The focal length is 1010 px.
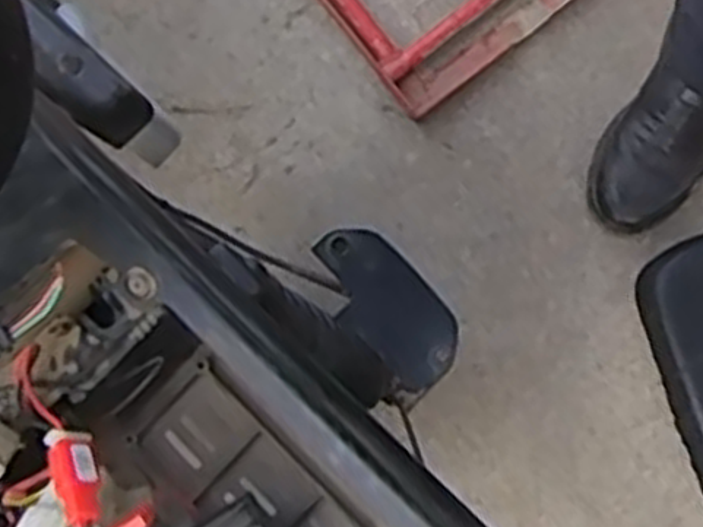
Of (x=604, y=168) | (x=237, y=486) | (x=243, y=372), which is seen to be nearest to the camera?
(x=243, y=372)

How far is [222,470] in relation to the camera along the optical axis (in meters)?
0.481

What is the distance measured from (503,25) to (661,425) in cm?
41.9

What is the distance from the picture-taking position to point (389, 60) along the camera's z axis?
0.989m

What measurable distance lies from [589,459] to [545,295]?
158mm

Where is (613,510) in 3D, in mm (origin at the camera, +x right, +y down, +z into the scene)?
(246, 229, 984)

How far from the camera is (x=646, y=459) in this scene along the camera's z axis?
0.990m

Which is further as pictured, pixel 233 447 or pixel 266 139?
pixel 266 139

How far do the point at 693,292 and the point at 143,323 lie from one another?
0.626 meters

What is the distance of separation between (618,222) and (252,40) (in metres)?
0.405

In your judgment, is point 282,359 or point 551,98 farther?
point 551,98

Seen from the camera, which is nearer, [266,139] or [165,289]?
[165,289]

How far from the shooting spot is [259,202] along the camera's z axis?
100.9 centimetres

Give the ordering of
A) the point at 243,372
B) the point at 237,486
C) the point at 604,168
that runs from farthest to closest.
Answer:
the point at 604,168
the point at 237,486
the point at 243,372

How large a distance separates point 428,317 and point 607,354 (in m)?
0.309

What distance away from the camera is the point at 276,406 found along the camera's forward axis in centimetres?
43.4

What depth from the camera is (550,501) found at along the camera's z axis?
98.3 centimetres

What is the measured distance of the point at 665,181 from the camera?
0.959 meters

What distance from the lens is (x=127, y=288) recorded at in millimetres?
448

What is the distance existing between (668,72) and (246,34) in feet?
1.365

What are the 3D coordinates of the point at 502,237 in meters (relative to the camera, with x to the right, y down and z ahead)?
(0.149, -0.027, 1.001)

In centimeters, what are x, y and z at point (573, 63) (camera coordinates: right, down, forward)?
(22.5, -20.2, 100.2)

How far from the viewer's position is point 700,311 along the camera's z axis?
0.932 meters
